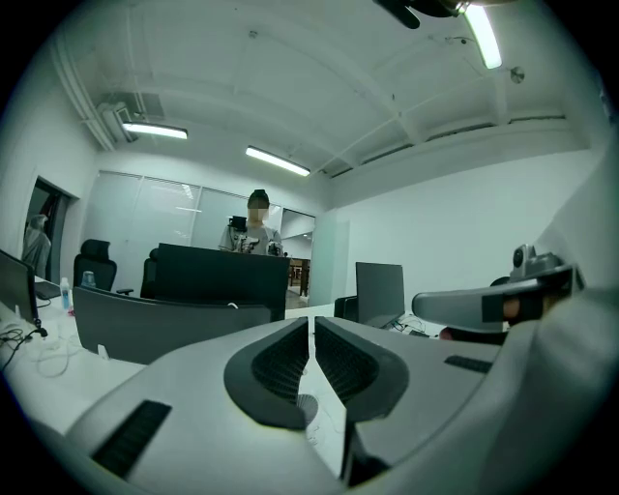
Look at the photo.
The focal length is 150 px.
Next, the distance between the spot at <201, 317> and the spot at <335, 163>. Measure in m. 3.84 m.
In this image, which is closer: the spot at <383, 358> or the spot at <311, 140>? The spot at <383, 358>.
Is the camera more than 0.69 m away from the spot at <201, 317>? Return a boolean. False
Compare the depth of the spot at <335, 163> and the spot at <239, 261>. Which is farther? The spot at <335, 163>.
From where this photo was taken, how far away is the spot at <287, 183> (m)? 3.17 m.
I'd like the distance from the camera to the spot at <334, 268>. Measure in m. 2.71 m.
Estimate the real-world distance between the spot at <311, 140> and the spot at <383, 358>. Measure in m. 3.07 m.
